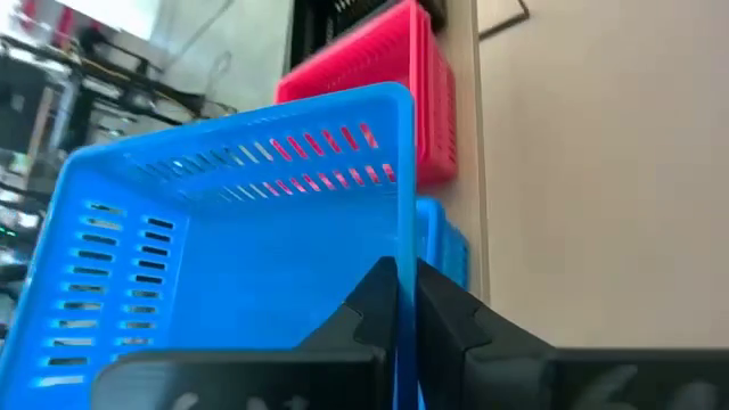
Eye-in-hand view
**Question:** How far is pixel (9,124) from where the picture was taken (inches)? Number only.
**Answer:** 101.0

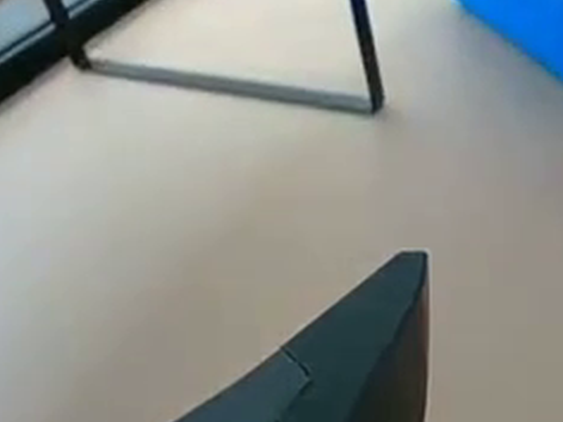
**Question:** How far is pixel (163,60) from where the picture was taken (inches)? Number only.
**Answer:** 18.3

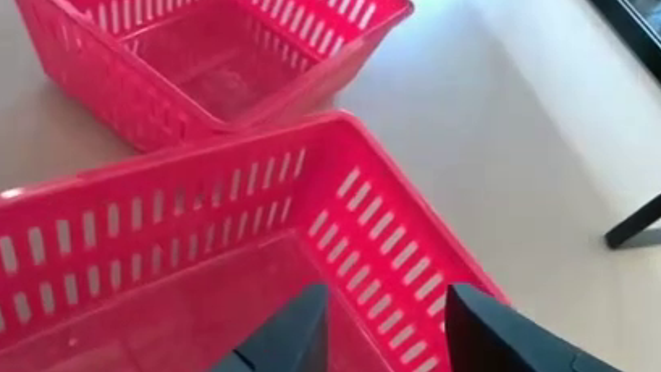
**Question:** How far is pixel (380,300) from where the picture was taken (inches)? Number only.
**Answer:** 8.0

